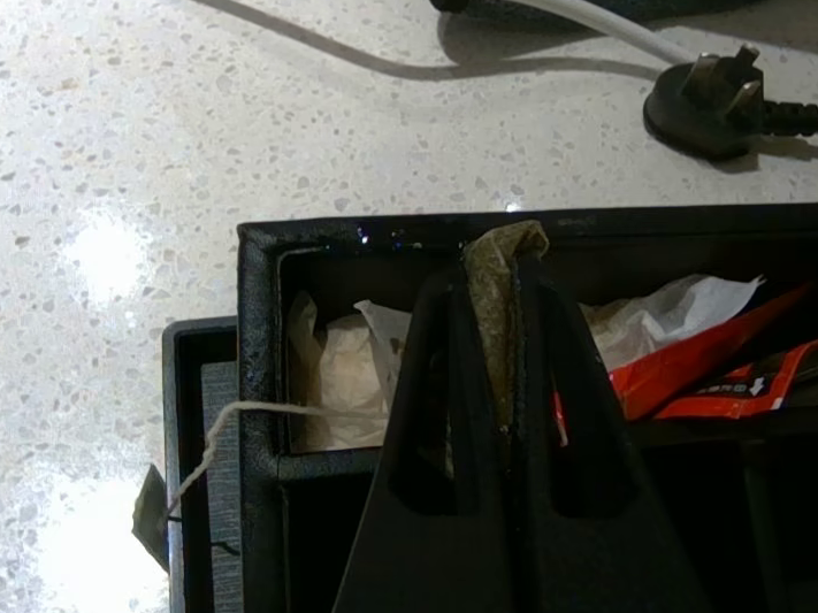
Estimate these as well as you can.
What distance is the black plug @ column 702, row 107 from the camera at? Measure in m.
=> 0.252 metres
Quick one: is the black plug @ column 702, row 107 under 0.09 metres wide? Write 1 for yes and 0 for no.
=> 1
